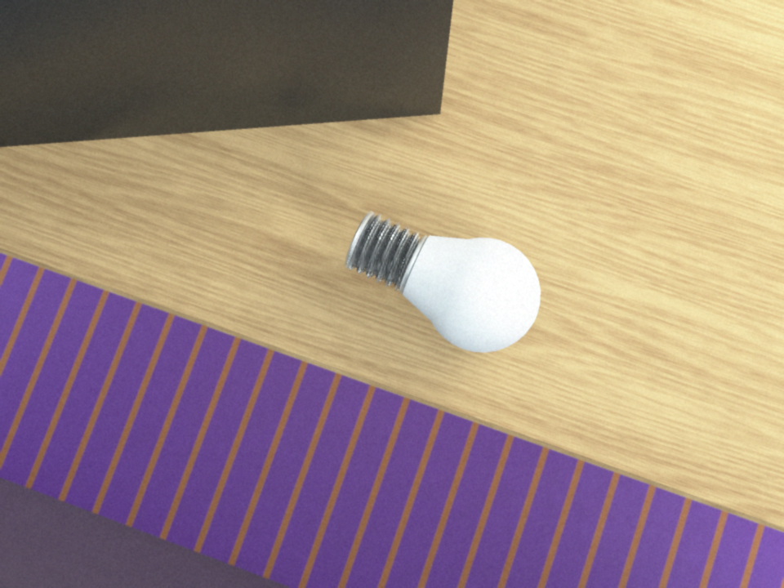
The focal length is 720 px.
Say the depth of the surface at (x=346, y=94).
[A] 7.0 inches [B] 11.4 inches [C] 4.4 inches
B
What's the z-distance of the bulb at (x=452, y=282) from the camera?
[A] 10.6 inches [B] 34.6 inches [C] 19.1 inches
A
Tell me the distance between the camera and the surface at (x=197, y=556).
[A] 80.9 inches [B] 41.9 inches [C] 21.7 inches
B
